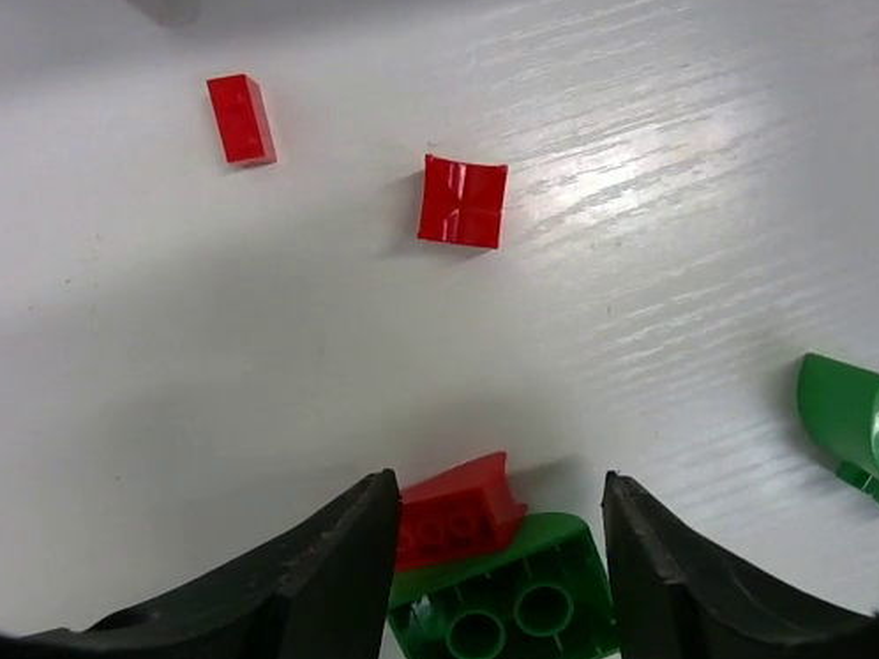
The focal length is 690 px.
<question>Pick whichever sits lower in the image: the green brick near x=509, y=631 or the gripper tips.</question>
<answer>the green brick near x=509, y=631</answer>
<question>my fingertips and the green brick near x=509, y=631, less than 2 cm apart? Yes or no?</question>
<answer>no</answer>
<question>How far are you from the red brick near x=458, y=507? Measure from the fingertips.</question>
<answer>11 mm</answer>
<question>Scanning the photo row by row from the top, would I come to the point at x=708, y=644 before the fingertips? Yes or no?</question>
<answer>no</answer>
